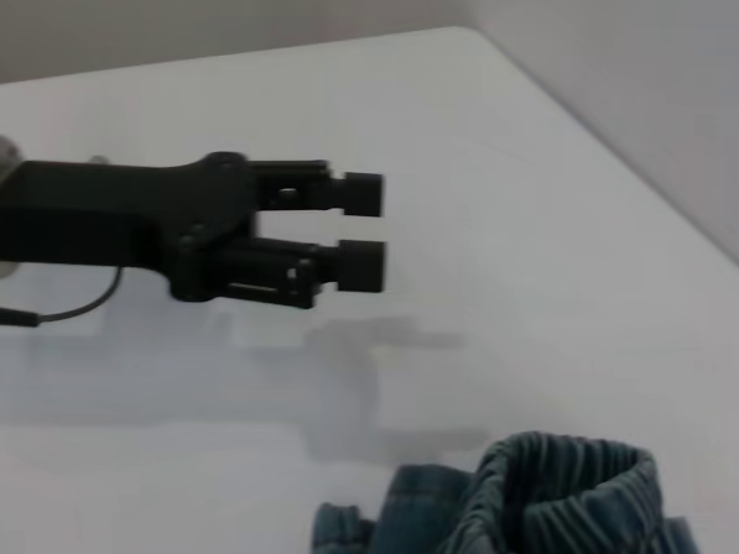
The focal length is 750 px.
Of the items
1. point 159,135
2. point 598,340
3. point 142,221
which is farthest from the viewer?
point 159,135

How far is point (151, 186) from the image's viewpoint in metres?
0.303

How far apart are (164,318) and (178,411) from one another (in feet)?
0.223

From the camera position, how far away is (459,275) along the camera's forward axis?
0.453 m

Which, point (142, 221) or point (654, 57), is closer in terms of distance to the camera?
point (142, 221)

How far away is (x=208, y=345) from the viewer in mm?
410

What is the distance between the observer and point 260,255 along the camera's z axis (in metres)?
0.286

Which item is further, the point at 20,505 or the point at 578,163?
the point at 578,163

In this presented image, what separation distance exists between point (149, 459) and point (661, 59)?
38.6cm

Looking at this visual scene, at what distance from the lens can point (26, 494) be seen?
343 mm

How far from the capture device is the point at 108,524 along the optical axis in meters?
0.332

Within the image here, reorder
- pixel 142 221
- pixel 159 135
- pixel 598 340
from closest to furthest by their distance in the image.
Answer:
pixel 142 221
pixel 598 340
pixel 159 135

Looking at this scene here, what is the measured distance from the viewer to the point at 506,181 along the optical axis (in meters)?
0.526

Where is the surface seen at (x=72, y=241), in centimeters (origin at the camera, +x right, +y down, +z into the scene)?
(-11.5, -1.4, 29.5)

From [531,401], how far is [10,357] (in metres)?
0.273

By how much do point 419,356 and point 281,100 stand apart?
0.958ft

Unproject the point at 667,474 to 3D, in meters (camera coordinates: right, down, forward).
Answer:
(0.139, 0.092, 0.350)

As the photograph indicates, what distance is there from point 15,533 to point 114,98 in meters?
0.379

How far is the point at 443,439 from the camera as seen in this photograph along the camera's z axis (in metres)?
0.365

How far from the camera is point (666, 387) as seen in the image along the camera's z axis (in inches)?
15.29

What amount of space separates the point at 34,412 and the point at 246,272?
0.534 feet

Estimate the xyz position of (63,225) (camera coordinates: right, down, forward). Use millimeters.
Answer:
(-117, -20, 292)

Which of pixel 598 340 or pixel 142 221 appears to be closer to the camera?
pixel 142 221
